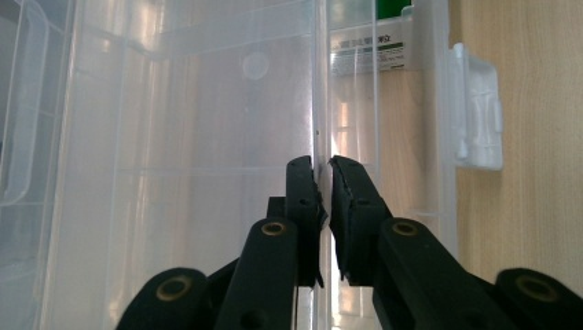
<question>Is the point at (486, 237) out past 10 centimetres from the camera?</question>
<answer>yes</answer>
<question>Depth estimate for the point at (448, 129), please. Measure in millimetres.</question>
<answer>156 millimetres</answer>
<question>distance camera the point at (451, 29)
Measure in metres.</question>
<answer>0.252 metres</answer>
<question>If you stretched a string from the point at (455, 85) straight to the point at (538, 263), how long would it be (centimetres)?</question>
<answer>15.6 centimetres</answer>
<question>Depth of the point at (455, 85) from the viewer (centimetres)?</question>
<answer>15.8 centimetres</answer>
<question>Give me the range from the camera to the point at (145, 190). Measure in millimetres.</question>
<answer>254 millimetres</answer>
